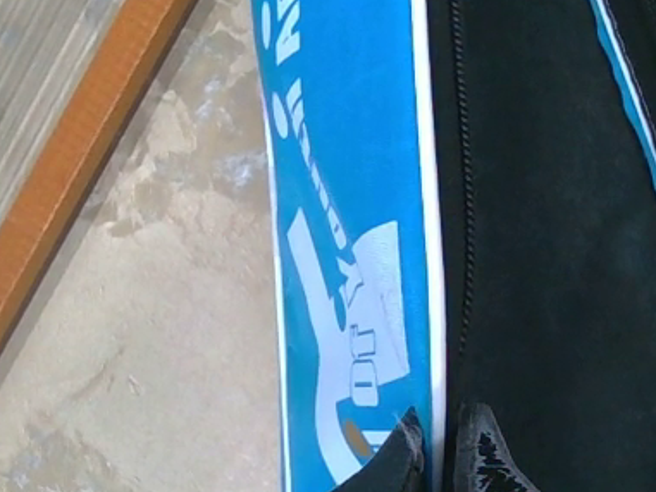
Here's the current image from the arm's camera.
- Work out how far the spot at [455, 324] is from the camera's viewpoint.
- 12.6 cm.
- Estimate the distance that separates the spot at [596, 441] and the spot at [7, 126].
- 28.9 cm.
- Tell me the distance from the camera to the spot at [484, 86].
- 28.2 cm.
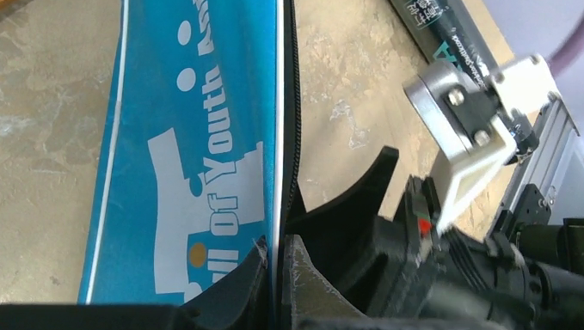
- Work out how far the spot at [4, 290] is from the camera's viewpoint.
- 23.7 cm.
- Estimate the distance that separates the spot at [5, 30] and the spot at [38, 164].
- 9.3 cm.
- Tell me the distance from the camera to the spot at [5, 30].
- 25.7 cm.
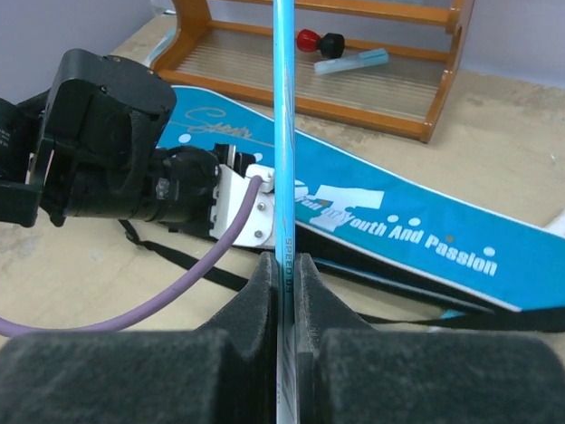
- Work out how far the spot at [386, 105] is from the camera's viewpoint.
- 59.5 cm.
- Estimate the distance that separates the spot at [229, 216] and the spot at [463, 219].
- 25.9 cm.
- Tell me the distance from the camera to the spot at [463, 219].
- 41.9 cm.
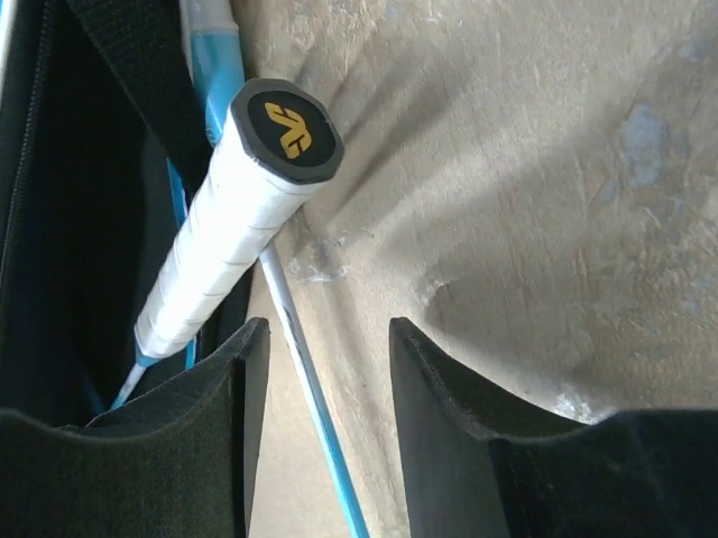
- Work out how far the spot at [221, 462] is from the camera's viewpoint.
- 8.4 cm.
- Estimate the distance that separates the spot at [172, 454] and the spot at [16, 307].
- 16.6 cm.
- Tell me the distance from the camera to the spot at [60, 44].
- 14.0 cm.
